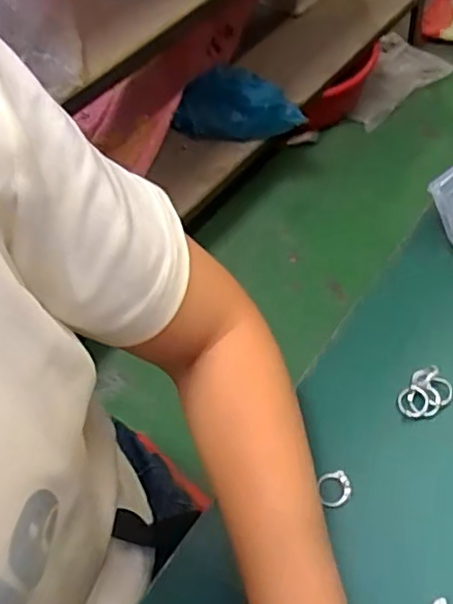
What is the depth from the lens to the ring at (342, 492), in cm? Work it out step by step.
Opposite edges: (335, 470), (335, 508)
True size across the view ≈ 2.5 cm
Apparent size = 508 - 470 = 38 px
Focal length ≈ 590 px
Depth = focal length * true size / apparent size = 590 * 2.5 / 38 = 38.8 cm
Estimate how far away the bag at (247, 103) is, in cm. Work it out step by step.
Opposite edges: (176, 108), (306, 120)
True size across the view ≈ 28.1 cm
Apparent size = sqrt((306 - 176)^2 + (120 - 108)^2) = 131 px
Depth = focal length * true size / apparent size = 590 * 28.1 / 131 = 126.6 cm
